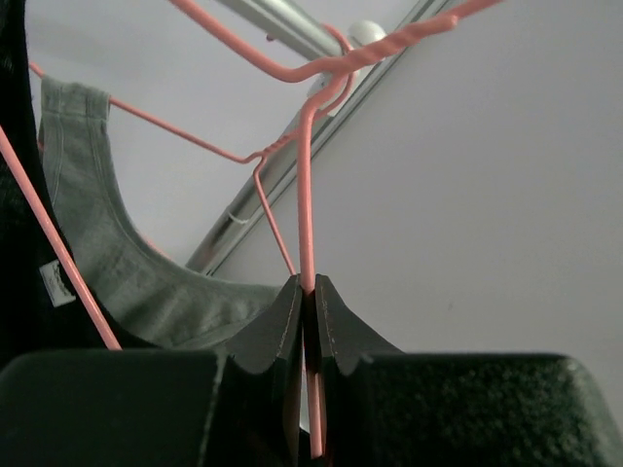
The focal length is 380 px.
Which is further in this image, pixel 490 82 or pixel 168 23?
pixel 490 82

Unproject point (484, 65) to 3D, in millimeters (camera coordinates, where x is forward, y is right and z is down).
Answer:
(563, 254, -259)

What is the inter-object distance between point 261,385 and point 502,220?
59.7cm

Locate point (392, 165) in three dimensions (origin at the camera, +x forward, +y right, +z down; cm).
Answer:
(64.4, 13.3, -12.4)

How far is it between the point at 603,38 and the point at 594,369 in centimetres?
44.0

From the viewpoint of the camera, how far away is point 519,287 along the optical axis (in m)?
0.56

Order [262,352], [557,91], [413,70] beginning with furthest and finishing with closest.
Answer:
[413,70]
[557,91]
[262,352]

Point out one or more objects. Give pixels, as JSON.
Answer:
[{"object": "pink hanger", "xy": [305, 174]}]

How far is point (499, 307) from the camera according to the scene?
0.57m

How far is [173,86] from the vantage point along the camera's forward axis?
1.381ft

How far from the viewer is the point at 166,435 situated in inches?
1.18

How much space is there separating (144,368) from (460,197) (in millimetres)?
616

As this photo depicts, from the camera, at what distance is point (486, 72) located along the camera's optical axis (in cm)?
56.3

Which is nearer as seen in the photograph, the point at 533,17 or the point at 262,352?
the point at 262,352

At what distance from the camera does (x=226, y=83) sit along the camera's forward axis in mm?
467

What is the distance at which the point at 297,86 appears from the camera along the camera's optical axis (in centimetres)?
55.9

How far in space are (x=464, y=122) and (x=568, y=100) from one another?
13.4 centimetres

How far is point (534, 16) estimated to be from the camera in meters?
0.53
